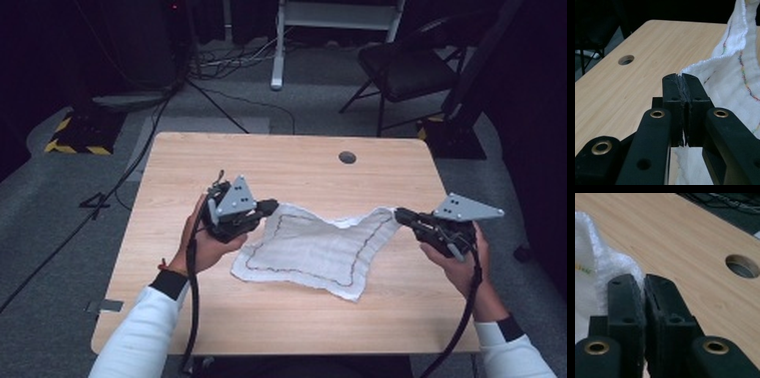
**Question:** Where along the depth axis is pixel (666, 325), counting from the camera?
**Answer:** About 7.7 cm

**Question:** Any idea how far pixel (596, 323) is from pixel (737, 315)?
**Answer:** About 29.8 cm

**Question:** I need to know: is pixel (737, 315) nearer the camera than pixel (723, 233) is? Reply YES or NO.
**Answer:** YES

